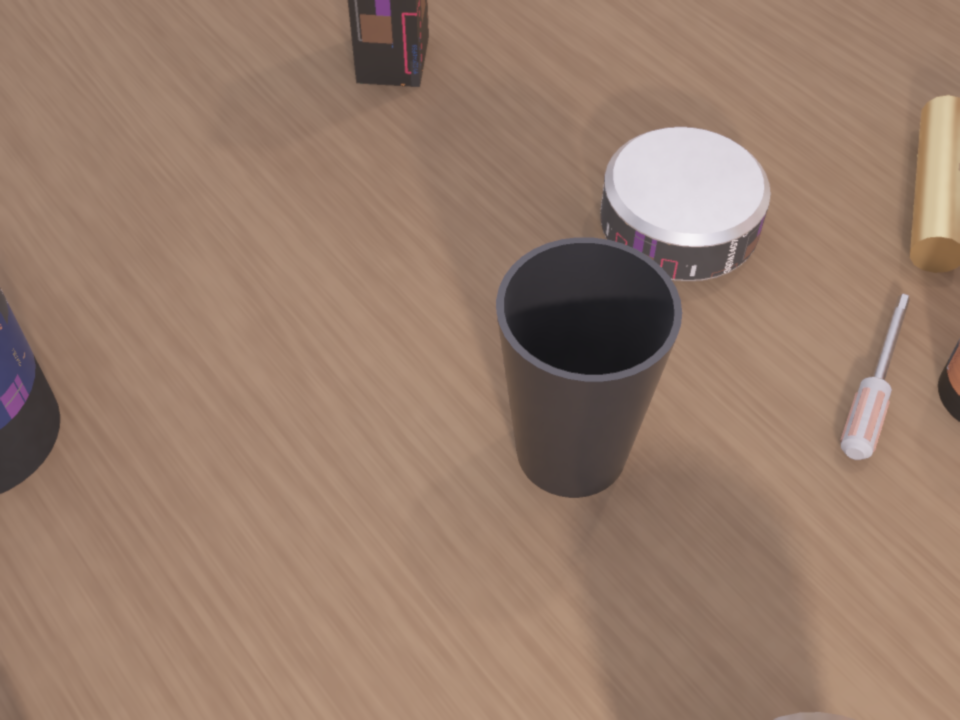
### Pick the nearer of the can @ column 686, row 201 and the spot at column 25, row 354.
The spot at column 25, row 354 is the nearer one.

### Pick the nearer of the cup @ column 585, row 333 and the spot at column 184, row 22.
The cup @ column 585, row 333 is the nearer one.

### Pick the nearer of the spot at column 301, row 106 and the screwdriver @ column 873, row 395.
The screwdriver @ column 873, row 395 is the nearer one.

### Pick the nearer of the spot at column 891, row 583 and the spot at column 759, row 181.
The spot at column 891, row 583 is the nearer one.

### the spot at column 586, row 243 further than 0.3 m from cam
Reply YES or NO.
YES

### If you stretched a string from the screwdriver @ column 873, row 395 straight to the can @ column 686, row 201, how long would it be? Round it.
It's about 0.13 m.

